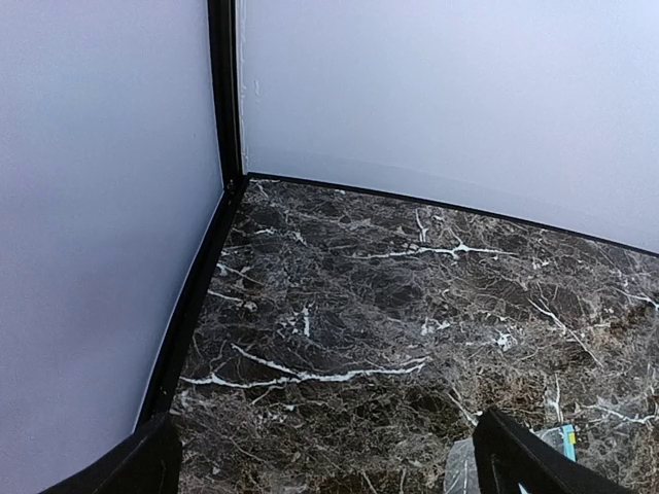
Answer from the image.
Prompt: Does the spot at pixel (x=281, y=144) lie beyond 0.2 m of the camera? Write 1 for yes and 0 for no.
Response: 1

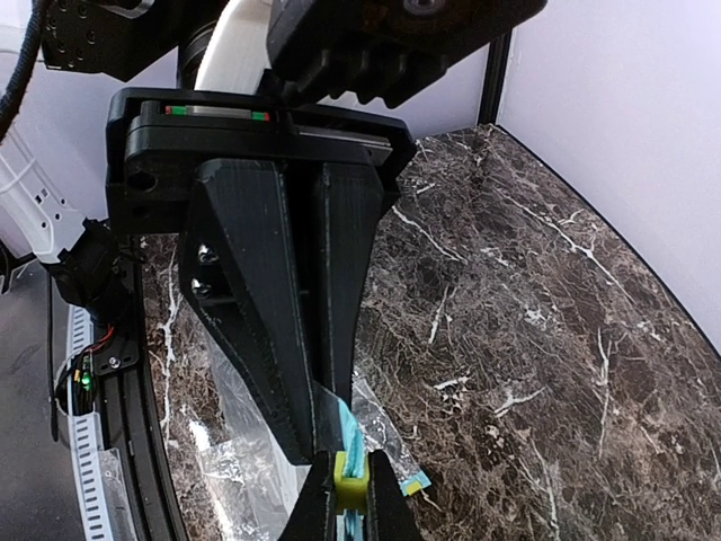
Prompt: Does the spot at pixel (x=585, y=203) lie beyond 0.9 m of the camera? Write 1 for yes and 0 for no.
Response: 0

